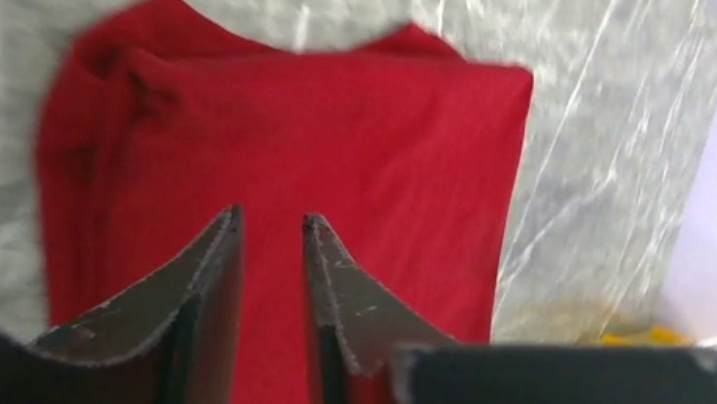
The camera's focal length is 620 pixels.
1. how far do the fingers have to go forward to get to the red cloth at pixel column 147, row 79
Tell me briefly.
2.8 in ahead.
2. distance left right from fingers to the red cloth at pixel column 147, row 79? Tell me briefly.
Roughly 1.8 in left.
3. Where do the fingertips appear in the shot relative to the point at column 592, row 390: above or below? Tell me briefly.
The fingertips appear above the point at column 592, row 390 in the shot.
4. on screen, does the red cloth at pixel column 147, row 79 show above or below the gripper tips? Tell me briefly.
In the photo, the red cloth at pixel column 147, row 79 is above the gripper tips.
